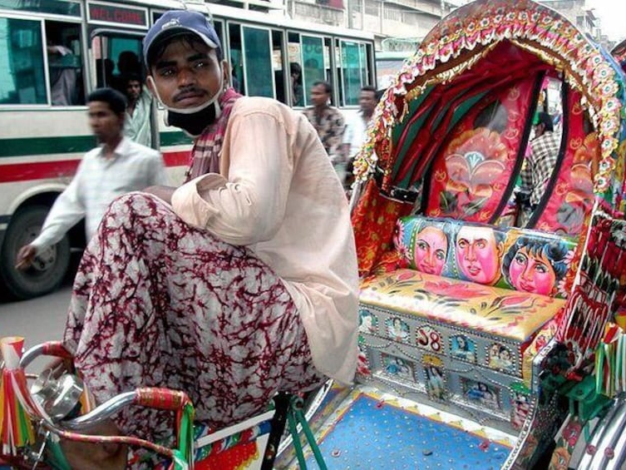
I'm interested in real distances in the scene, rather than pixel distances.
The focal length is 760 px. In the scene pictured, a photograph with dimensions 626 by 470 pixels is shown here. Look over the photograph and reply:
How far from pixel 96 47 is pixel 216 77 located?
5.55 m

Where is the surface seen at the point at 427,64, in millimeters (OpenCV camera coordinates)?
(459, -682, 3037)

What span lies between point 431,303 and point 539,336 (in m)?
0.44

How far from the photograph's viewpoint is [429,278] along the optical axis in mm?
3100

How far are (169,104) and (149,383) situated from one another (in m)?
0.67

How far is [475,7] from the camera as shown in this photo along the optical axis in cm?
289

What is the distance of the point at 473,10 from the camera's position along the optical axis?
114 inches

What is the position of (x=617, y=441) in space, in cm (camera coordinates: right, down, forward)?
(94, 64, 233)

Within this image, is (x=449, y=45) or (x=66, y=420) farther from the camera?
(x=449, y=45)

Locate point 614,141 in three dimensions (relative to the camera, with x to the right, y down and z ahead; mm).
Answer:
(966, -301, 2424)

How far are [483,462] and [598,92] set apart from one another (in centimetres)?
130

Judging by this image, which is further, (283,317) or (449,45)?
(449,45)

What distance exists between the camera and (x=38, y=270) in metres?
6.74

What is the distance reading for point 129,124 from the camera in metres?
6.52

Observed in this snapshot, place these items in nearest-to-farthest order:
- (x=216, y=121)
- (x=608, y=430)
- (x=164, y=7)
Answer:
(x=216, y=121) < (x=608, y=430) < (x=164, y=7)

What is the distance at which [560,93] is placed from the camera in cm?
317

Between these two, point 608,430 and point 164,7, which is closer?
point 608,430

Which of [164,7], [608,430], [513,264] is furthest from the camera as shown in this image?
[164,7]

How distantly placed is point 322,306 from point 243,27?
7050 millimetres

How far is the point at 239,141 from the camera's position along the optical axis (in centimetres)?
174

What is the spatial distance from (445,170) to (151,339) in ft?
6.76

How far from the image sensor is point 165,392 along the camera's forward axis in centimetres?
153

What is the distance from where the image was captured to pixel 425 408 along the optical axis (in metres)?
2.91
